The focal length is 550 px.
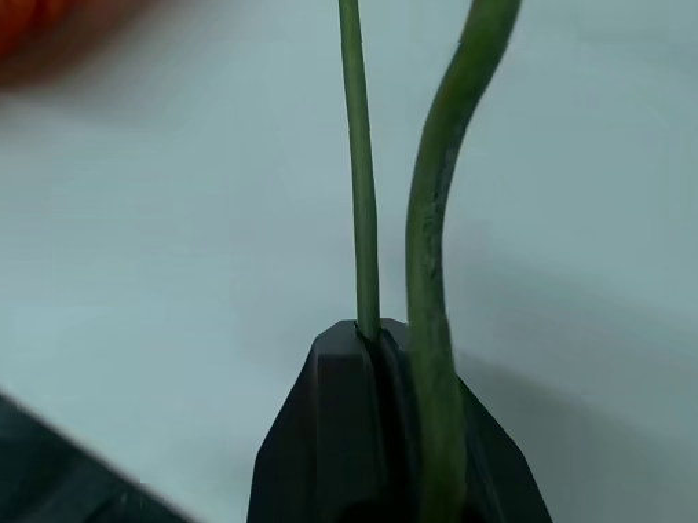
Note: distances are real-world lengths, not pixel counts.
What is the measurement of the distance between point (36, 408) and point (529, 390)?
128 millimetres

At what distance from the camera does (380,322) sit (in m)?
0.086

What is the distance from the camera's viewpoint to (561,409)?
0.433 ft

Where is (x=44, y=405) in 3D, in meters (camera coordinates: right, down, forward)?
(-0.082, 0.039, 0.138)

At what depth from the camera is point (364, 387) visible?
68 millimetres

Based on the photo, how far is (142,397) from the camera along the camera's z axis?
0.138 metres

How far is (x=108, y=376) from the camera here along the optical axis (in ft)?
0.459

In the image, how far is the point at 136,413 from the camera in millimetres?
137

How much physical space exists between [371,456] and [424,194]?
1.17 inches

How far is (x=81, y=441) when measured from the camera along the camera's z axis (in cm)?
13.5

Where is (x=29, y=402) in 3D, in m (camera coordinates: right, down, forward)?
(-0.087, 0.038, 0.139)

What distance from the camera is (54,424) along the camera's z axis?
137mm

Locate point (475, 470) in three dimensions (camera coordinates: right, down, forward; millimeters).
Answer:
(15, 24, 63)

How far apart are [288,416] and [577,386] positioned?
91 millimetres

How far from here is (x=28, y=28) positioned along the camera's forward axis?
0.168m
